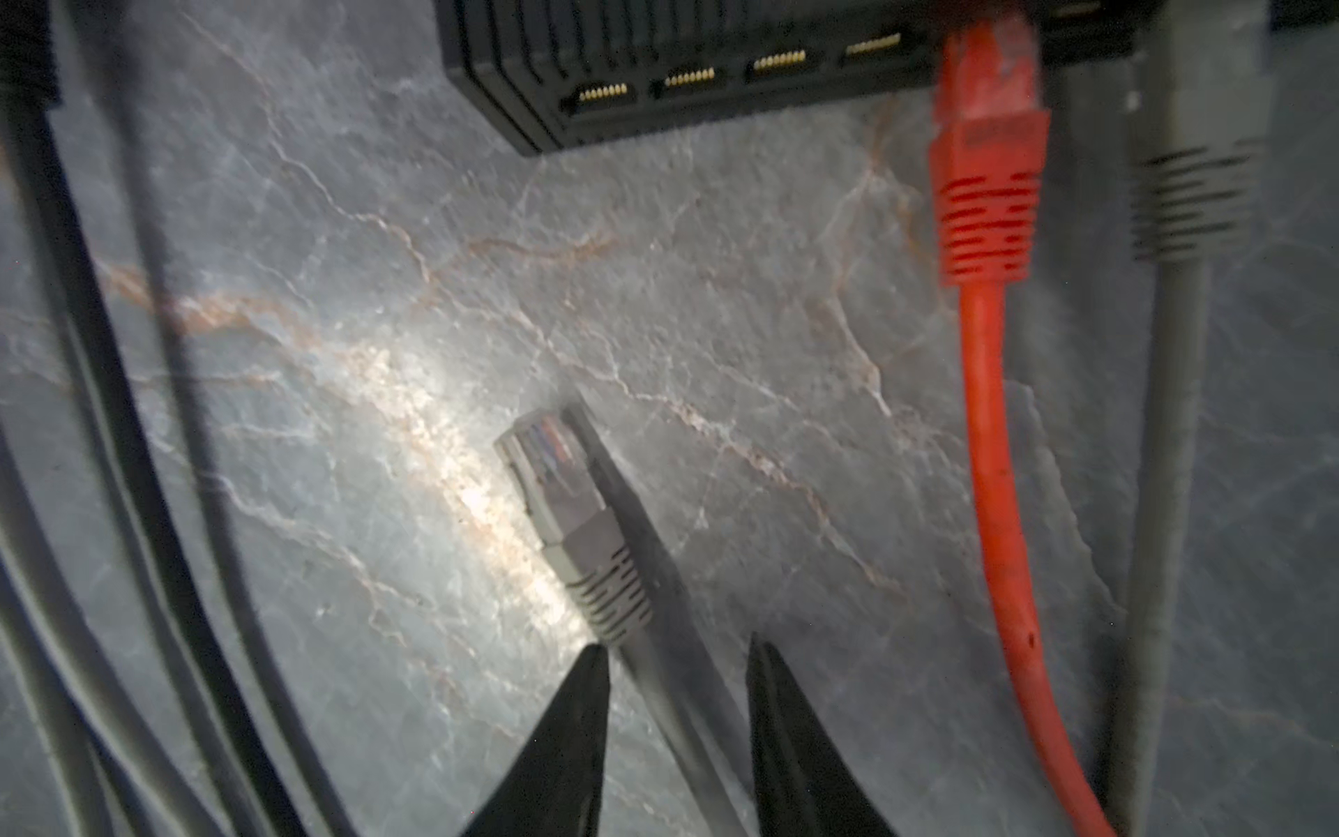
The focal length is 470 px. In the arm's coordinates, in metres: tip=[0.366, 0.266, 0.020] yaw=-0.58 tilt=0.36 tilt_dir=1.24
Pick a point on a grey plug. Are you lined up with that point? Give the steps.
Grey plug: pixel (565, 508)
Where the gripper would land: (674, 646)
Error right in the picture ≈ -0.019 m
Error up in the picture ≈ 0.031 m
Picture right, in the arm's axes = (cos(yaw), sin(yaw)) = (cos(-0.58), sin(-0.58)) = (0.836, -0.548)
Picture up, in the arm's axes = (-sin(yaw), cos(yaw)) = (0.548, 0.836)
Move = error right · picture right + error up · picture up = -0.019 · (0.836, -0.548) + 0.031 · (0.548, 0.836) = (0.001, 0.036) m
New position = tip + move = (0.366, 0.266) + (0.001, 0.036) = (0.367, 0.302) m
Length of the move = √(0.001² + 0.036²) = 0.036 m
Lined up (within 0.02 m)? 0.036 ≥ 0.02, so no
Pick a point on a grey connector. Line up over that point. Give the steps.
Grey connector: pixel (1188, 196)
Where the gripper would land: (674, 646)
Error right in the picture ≈ 0.077 m
Error up in the picture ≈ 0.081 m
Picture right, in the arm's axes = (cos(yaw), sin(yaw)) = (cos(-0.58), sin(-0.58)) = (0.836, -0.548)
Picture up, in the arm's axes = (-sin(yaw), cos(yaw)) = (0.548, 0.836)
Move = error right · picture right + error up · picture up = 0.077 · (0.836, -0.548) + 0.081 · (0.548, 0.836) = (0.109, 0.026) m
New position = tip + move = (0.366, 0.266) + (0.109, 0.026) = (0.475, 0.292) m
Length of the move = √(0.109² + 0.026²) = 0.112 m
Already lined up (within 0.02 m)? 0.112 ≥ 0.02, so no
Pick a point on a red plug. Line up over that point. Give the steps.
Red plug: pixel (985, 145)
Where the gripper would land: (674, 646)
Error right in the picture ≈ 0.047 m
Error up in the picture ≈ 0.087 m
Picture right, in the arm's axes = (cos(yaw), sin(yaw)) = (cos(-0.58), sin(-0.58)) = (0.836, -0.548)
Picture up, in the arm's axes = (-sin(yaw), cos(yaw)) = (0.548, 0.836)
Move = error right · picture right + error up · picture up = 0.047 · (0.836, -0.548) + 0.087 · (0.548, 0.836) = (0.087, 0.047) m
New position = tip + move = (0.366, 0.266) + (0.087, 0.047) = (0.453, 0.313) m
Length of the move = √(0.087² + 0.047²) = 0.099 m
Already lined up (within 0.02 m)? 0.099 ≥ 0.02, so no
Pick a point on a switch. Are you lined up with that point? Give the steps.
Switch: pixel (724, 72)
Where the gripper would land: (674, 646)
Error right in the picture ≈ 0.009 m
Error up in the picture ≈ 0.101 m
Picture right, in the arm's axes = (cos(yaw), sin(yaw)) = (cos(-0.58), sin(-0.58)) = (0.836, -0.548)
Picture up, in the arm's axes = (-sin(yaw), cos(yaw)) = (0.548, 0.836)
Move = error right · picture right + error up · picture up = 0.009 · (0.836, -0.548) + 0.101 · (0.548, 0.836) = (0.063, 0.080) m
New position = tip + move = (0.366, 0.266) + (0.063, 0.080) = (0.429, 0.346) m
Length of the move = √(0.063² + 0.080²) = 0.102 m
Lined up (within 0.02 m)? 0.102 ≥ 0.02, so no
